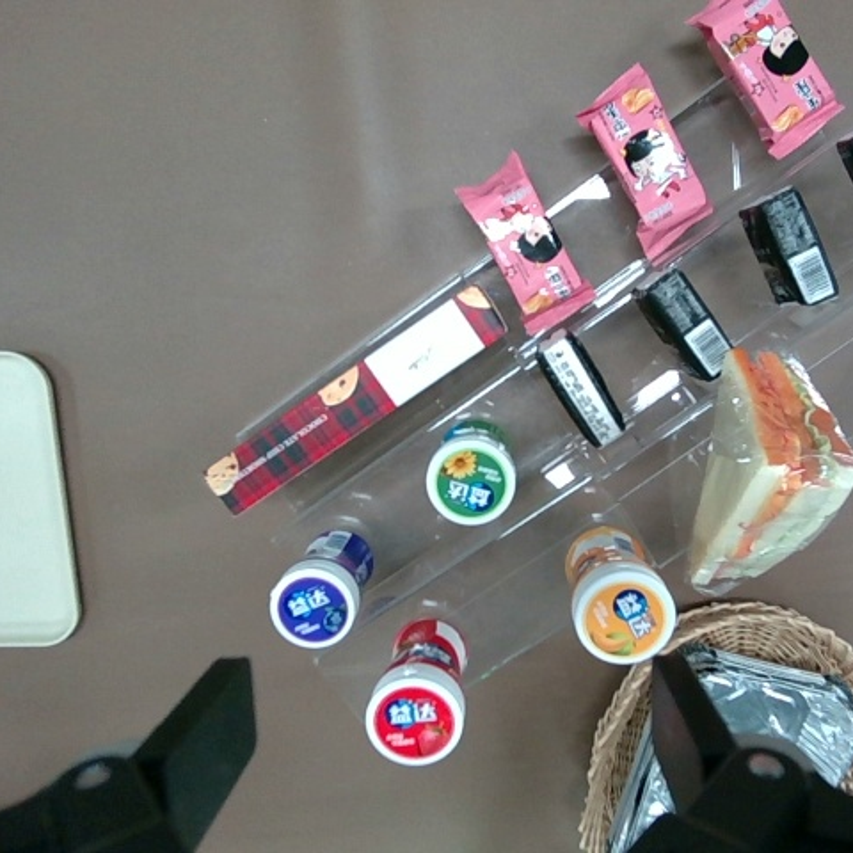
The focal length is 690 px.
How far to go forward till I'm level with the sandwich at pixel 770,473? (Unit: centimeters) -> 18.3
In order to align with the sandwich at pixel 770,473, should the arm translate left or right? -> right
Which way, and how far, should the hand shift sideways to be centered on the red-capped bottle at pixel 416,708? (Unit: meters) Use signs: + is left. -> +0.039
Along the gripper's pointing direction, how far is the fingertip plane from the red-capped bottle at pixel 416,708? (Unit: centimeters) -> 20.9
